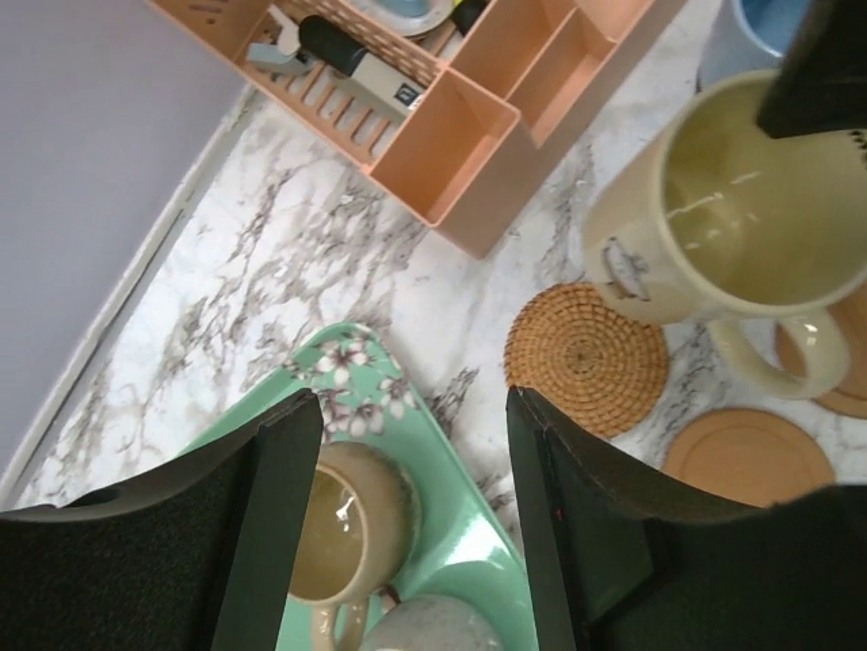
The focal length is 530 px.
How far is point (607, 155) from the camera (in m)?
0.369
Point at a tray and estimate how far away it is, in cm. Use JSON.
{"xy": [465, 556], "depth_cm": 37.3}
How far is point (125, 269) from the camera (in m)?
0.549
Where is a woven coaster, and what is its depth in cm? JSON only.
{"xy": [598, 362], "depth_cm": 35.2}
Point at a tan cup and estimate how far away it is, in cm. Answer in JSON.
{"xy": [729, 224], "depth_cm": 23.7}
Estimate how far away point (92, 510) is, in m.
0.065
